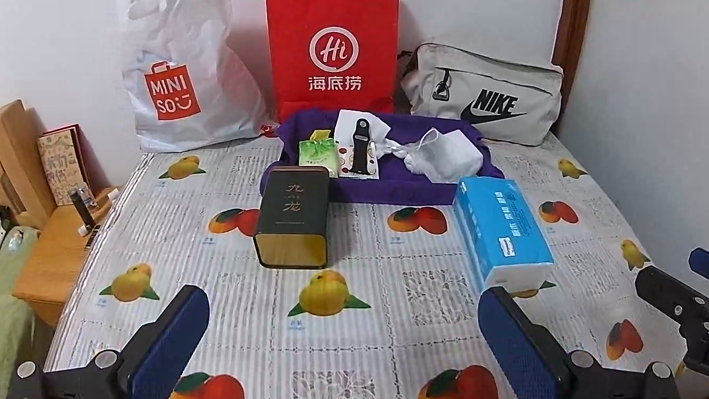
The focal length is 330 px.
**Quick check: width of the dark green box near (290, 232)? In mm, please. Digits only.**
77

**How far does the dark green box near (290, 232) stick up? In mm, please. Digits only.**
63

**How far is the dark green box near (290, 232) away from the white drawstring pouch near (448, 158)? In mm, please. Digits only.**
294

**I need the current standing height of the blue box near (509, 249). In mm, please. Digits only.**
60

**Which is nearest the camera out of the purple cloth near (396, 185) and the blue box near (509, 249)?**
blue box

